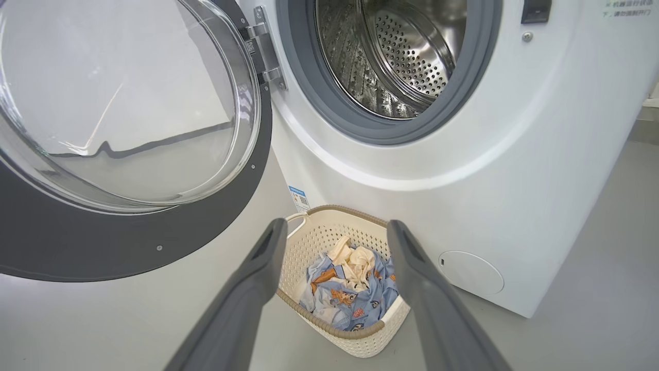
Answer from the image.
(1) Pixel (591, 239) vs pixel (148, 62): is the first one farther from the camera? Reply YES or NO.
Solution: YES
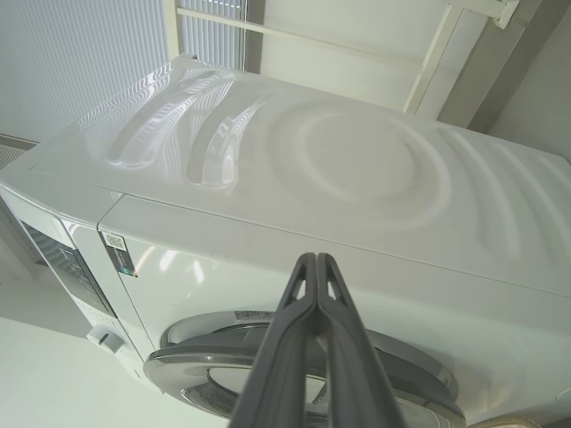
(2) Pixel (446, 279) vs pixel (118, 72): is the first one farther from the camera? Reply YES or NO.
Solution: NO
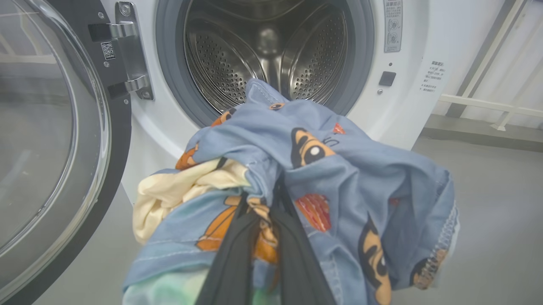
(3) Pixel (414, 281) vs pixel (446, 45): is the first one farther from the camera? Reply YES or NO.
Solution: NO
